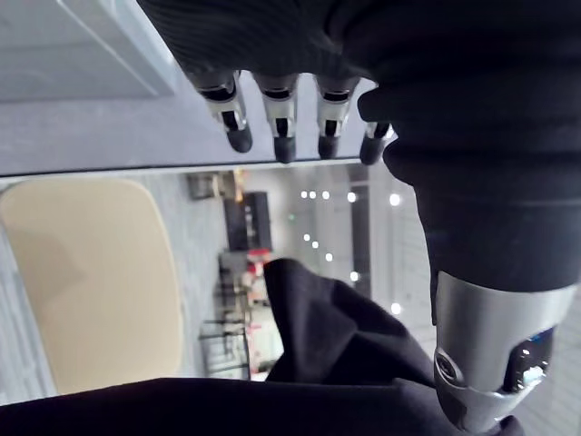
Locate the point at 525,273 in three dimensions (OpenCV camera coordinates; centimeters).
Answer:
(4.8, 1.0, 5.7)

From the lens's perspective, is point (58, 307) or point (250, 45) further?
point (58, 307)

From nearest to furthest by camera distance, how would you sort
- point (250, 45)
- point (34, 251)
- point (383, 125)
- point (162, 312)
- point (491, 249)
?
1. point (491, 249)
2. point (250, 45)
3. point (383, 125)
4. point (34, 251)
5. point (162, 312)

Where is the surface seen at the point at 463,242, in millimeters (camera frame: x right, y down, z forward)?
(38, 4, 63)

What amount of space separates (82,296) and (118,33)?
0.359 metres

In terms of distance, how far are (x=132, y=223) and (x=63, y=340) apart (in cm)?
19.5

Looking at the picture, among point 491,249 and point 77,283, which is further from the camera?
point 77,283

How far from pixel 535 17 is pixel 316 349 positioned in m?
0.144

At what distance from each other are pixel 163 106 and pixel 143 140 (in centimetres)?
6.8

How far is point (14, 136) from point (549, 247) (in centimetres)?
65.0

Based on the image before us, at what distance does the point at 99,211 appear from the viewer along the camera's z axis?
395 millimetres

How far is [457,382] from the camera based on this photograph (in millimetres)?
82

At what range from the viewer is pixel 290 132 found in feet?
0.545

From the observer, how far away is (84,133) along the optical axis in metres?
0.456

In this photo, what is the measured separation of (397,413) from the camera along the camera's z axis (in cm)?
10.9

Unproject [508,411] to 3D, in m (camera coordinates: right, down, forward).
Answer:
(0.063, 0.056, 0.081)

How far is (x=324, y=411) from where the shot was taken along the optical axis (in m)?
0.114

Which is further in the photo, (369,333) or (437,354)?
(369,333)

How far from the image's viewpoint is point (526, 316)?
6.3 cm

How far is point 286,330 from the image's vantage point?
0.150 metres

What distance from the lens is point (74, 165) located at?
0.459m

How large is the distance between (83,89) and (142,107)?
0.269 ft

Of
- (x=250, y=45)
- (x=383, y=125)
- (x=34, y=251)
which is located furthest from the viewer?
(x=34, y=251)
